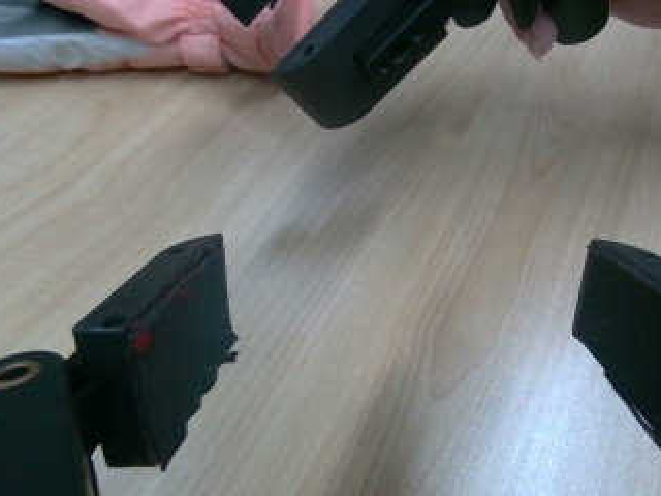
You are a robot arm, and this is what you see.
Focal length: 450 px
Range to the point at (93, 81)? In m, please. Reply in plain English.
0.266 m.
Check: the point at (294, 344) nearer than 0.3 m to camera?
yep
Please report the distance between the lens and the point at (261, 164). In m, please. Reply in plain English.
Depth: 0.230 m.
